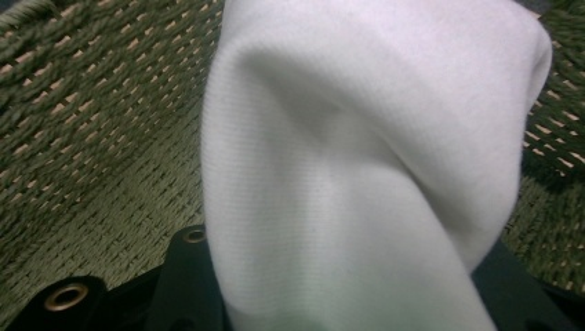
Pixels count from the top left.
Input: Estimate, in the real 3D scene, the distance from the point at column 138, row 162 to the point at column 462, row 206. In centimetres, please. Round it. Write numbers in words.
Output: twenty-two centimetres
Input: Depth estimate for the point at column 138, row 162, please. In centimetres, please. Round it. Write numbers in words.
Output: twenty-two centimetres
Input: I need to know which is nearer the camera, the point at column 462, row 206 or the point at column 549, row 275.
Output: the point at column 462, row 206
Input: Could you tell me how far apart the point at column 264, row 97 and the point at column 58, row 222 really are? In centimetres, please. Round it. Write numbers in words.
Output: twenty-two centimetres
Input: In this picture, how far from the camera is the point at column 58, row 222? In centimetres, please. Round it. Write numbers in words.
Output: twenty centimetres
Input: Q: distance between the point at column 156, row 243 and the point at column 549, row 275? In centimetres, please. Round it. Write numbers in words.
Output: twenty-three centimetres
